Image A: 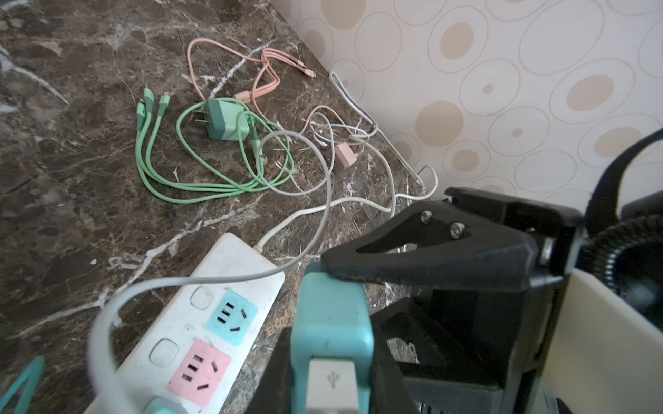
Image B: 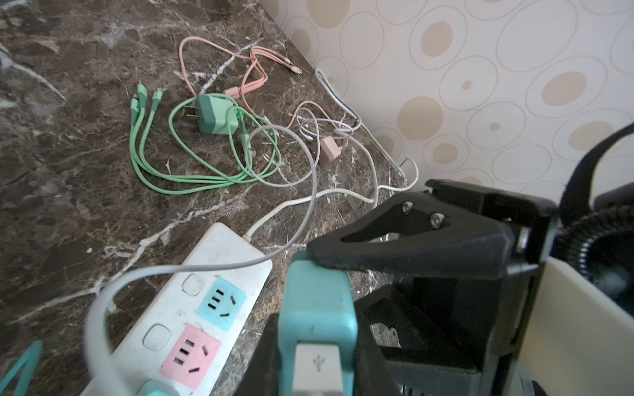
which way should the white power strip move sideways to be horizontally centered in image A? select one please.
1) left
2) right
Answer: 2
